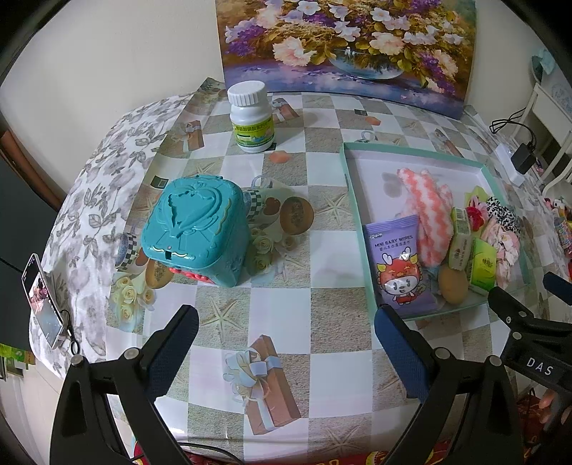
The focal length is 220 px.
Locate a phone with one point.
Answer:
(43, 300)

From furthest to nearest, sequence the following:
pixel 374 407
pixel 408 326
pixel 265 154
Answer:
pixel 265 154 → pixel 408 326 → pixel 374 407

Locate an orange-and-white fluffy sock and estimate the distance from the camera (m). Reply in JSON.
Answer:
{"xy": [429, 211], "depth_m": 0.181}

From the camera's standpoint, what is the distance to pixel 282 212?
0.847 ft

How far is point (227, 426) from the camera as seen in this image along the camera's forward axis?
156mm

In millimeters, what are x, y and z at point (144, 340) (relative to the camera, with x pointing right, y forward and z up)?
(-157, 192, -106)

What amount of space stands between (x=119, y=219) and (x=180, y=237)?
0.714ft

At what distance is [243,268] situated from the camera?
23.1 cm

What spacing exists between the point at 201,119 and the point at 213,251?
0.344m

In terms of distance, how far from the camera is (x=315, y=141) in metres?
0.312

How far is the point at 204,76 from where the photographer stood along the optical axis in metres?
0.410

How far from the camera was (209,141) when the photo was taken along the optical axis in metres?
0.326

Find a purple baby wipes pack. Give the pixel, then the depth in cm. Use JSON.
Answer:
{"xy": [399, 261], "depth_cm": 18.9}

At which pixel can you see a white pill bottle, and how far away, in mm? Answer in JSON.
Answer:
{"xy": [250, 118], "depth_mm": 247}

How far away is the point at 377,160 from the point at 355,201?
11.7 cm

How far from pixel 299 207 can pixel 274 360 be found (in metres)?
0.171

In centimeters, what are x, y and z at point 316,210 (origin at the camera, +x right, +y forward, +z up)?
(3.7, 25.7, 4.2)

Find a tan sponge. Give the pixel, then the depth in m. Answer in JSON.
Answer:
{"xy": [452, 284], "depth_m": 0.186}

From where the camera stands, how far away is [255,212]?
261 mm

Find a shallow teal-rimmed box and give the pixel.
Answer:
(349, 168)

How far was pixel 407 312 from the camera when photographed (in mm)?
183

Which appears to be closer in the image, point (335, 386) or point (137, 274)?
point (335, 386)

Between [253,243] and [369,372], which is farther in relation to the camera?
[253,243]
